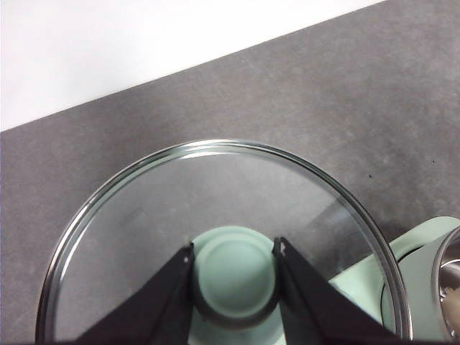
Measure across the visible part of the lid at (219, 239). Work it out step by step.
True size: about 15.0 cm
Edges: (60, 241), (382, 237)
Apparent size = sqrt((382 - 60)^2 + (241 - 237)^2) = 322 px
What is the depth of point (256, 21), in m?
0.52
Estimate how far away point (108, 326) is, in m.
0.07
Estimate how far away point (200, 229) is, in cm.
40.3
